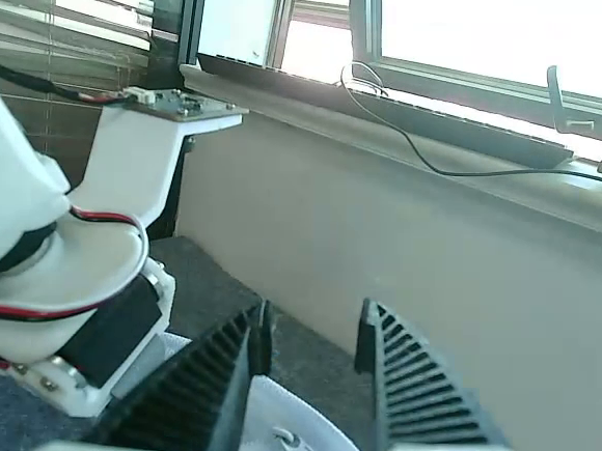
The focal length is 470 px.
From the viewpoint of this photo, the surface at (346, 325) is 21.8 in away.
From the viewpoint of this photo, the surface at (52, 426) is 14.6 in away.
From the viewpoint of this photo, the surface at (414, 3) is 30.9 in away.
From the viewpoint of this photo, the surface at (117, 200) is 6.7 in away.
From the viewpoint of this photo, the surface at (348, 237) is 21.0 in away.
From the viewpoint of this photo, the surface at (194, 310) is 22.3 in away.
